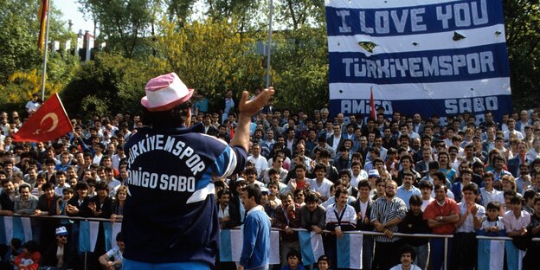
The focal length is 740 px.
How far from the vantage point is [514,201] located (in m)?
9.46

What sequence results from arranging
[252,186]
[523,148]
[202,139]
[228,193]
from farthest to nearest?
1. [523,148]
2. [228,193]
3. [252,186]
4. [202,139]

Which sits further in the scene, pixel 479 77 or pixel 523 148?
pixel 479 77

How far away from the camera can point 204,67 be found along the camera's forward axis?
27984mm

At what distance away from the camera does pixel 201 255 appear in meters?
3.71

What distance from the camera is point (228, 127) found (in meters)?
16.7

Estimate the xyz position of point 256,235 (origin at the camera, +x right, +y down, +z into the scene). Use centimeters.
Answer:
(-14, 107, 787)

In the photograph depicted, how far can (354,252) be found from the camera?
10.2 metres

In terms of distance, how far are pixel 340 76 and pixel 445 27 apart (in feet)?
9.11

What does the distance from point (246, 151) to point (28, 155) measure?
12.9m

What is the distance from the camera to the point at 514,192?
32.4 feet

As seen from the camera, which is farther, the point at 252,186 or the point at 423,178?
the point at 423,178

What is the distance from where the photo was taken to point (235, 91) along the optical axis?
1137 inches

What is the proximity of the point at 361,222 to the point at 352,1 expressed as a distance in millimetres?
9535

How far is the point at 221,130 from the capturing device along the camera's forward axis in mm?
16266

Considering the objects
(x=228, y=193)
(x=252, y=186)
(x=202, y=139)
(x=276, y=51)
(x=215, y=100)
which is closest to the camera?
(x=202, y=139)

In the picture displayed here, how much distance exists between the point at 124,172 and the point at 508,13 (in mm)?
13987

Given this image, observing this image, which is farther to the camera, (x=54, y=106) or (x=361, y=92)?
(x=361, y=92)

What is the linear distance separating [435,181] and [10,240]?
23.2 ft

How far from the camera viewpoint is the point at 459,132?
48.5 ft

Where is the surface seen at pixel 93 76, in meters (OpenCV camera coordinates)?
(-6.83, -2.27, 28.78)

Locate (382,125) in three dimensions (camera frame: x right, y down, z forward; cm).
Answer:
(253, -20, 1659)

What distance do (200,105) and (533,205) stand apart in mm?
12725
